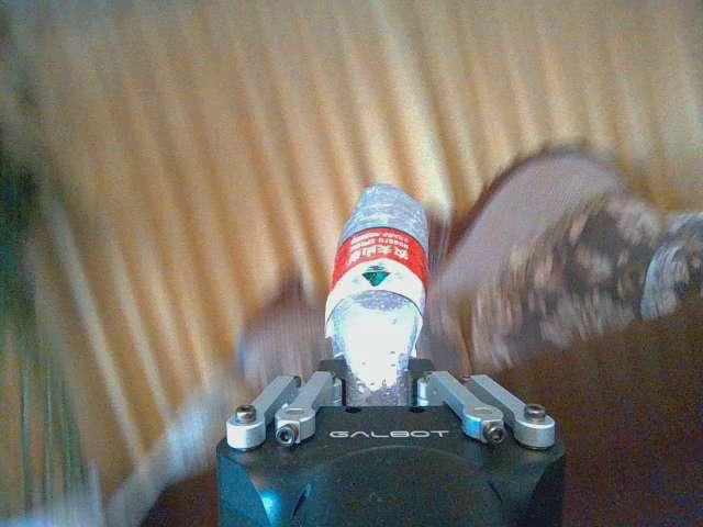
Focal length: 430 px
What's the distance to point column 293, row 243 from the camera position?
1813 mm

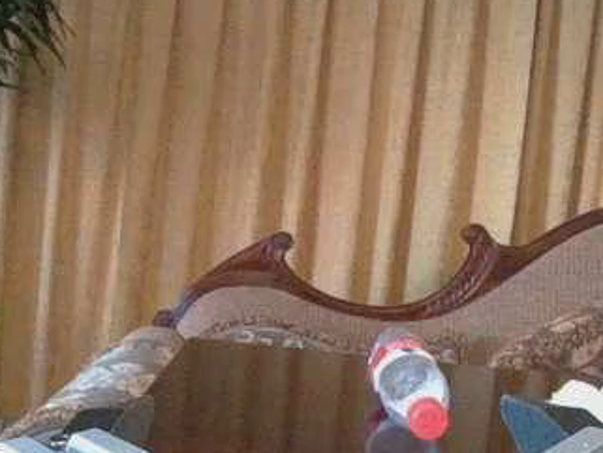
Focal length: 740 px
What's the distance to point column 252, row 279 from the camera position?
2117 mm

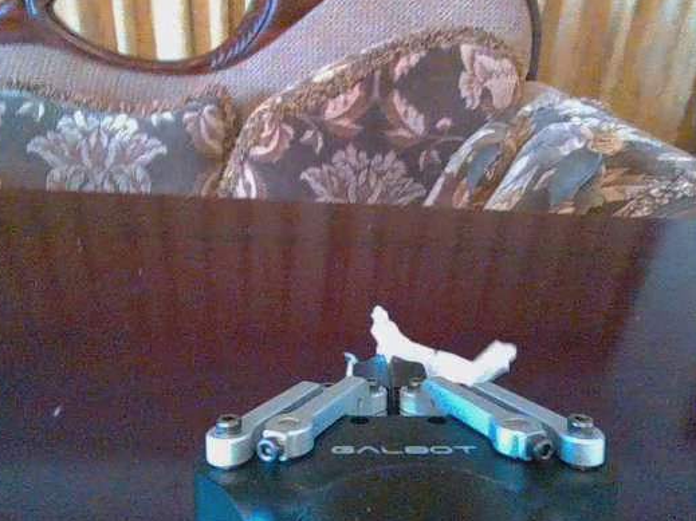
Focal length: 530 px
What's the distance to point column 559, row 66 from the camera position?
2059 mm

